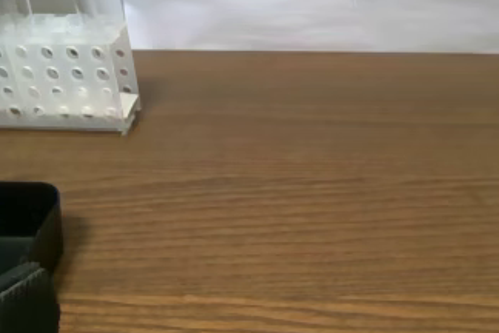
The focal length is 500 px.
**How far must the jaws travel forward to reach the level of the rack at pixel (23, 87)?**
Approximately 31.7 cm.

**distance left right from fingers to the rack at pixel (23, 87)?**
Left by 26.9 cm.

